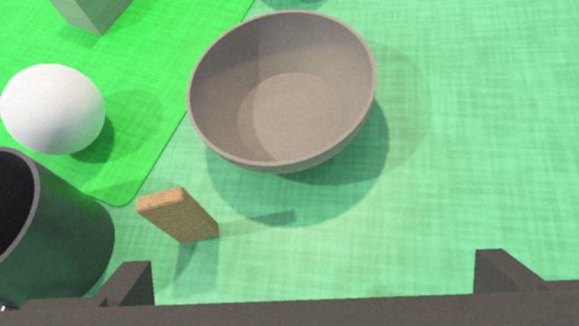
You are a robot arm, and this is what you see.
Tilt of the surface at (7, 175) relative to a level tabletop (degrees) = 89
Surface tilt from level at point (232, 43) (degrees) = 78
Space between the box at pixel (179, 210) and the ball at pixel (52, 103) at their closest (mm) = 81
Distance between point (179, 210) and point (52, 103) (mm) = 106
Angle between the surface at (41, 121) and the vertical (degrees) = 38
